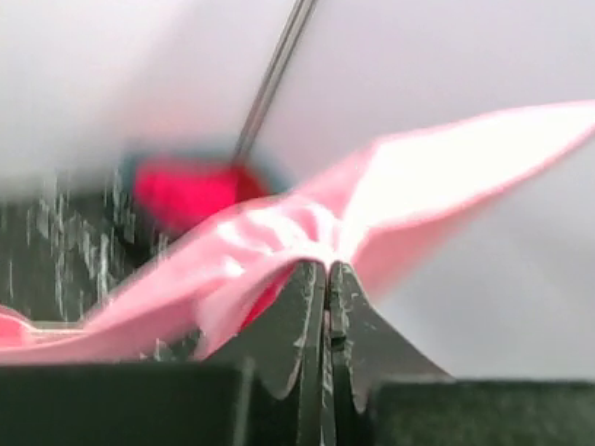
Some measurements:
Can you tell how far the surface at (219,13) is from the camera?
1028 millimeters
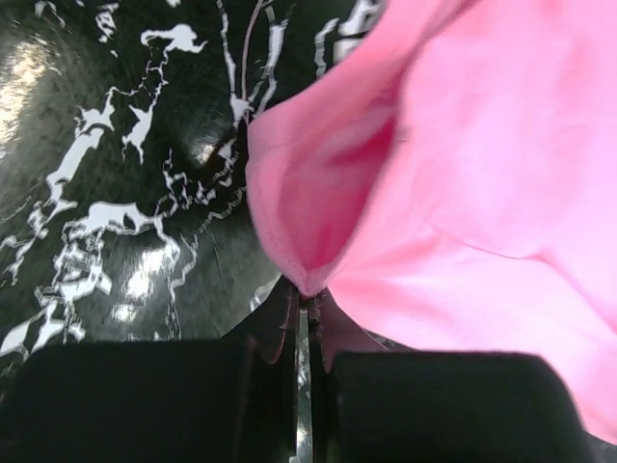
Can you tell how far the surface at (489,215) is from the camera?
227 millimeters
